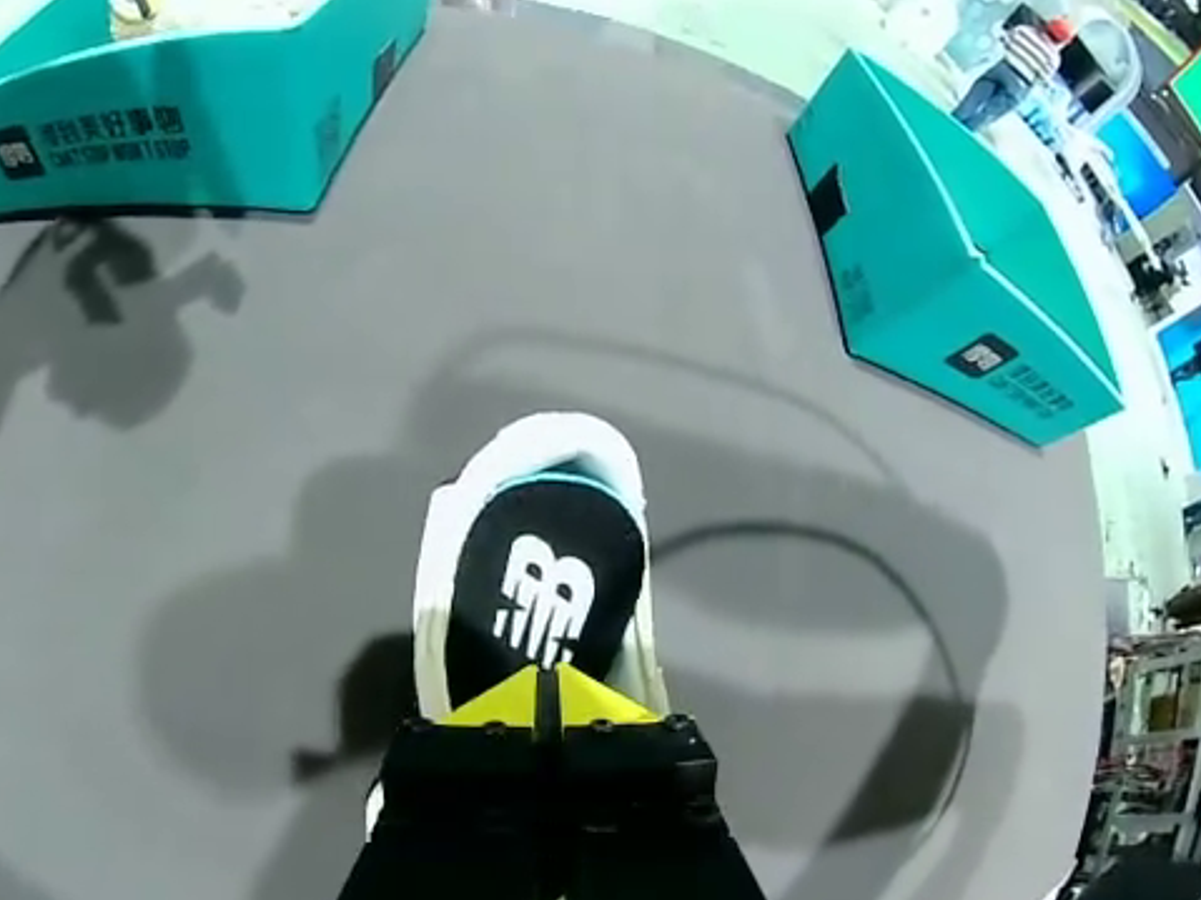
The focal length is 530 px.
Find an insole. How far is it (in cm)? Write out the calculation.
Pixel: (555, 557)
Edges: (454, 582), (632, 607)
Apparent size = √((632 − 454)² + (607 − 582)²) = 180 px
True size ≈ 5.8 cm
Distance = focal length × true size / apparent size = 530 × 5.8 / 180 = 17.1 cm
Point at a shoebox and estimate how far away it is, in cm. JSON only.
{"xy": [956, 289], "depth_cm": 26.1}
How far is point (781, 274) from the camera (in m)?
0.368
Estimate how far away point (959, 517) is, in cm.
35.2
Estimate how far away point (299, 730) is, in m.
0.212
